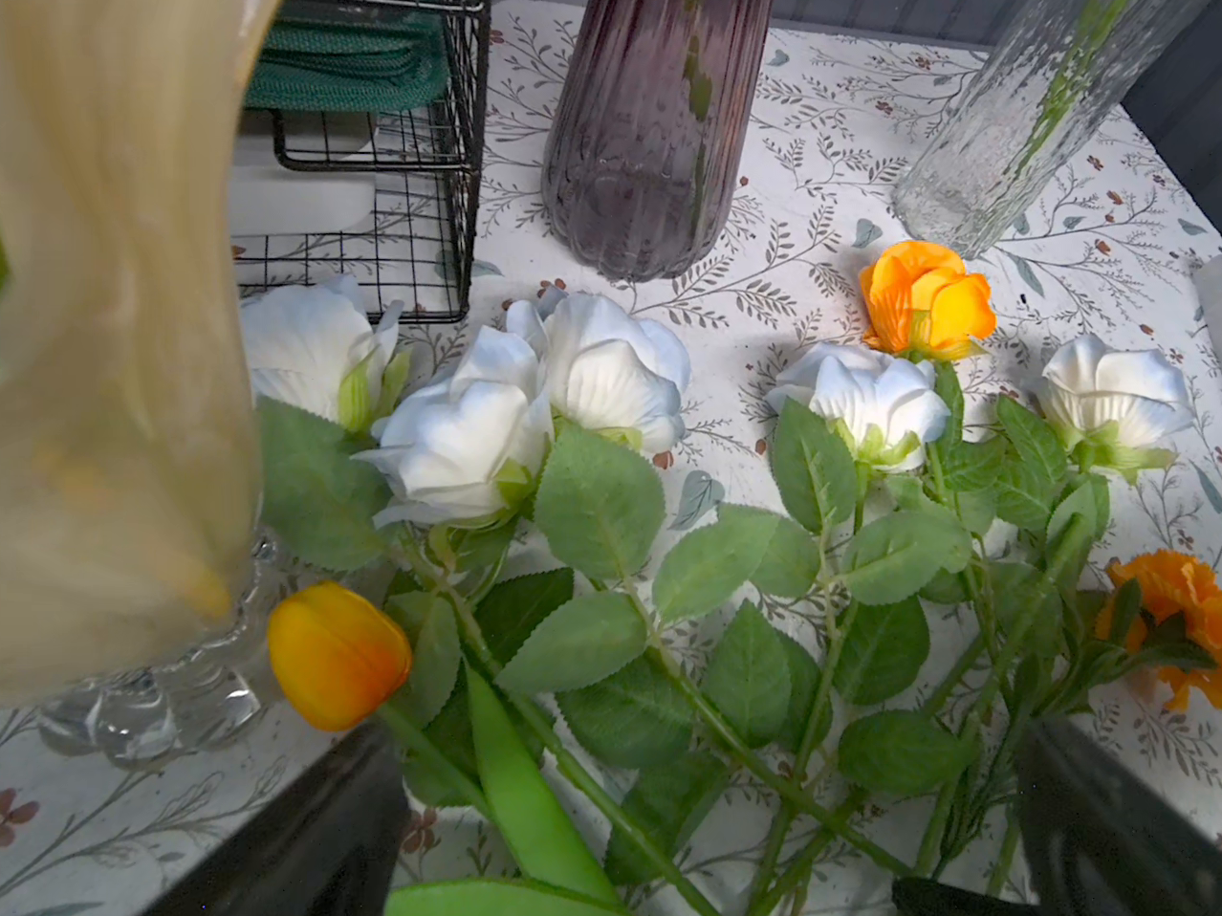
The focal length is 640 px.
Before grasping, the arm should get the orange bud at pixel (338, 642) into the image centre. Should the camera yaw right or left? -> left
With pixel columns counted from the left edge, is the centre column minus the orange bud's column negative or positive? -> positive
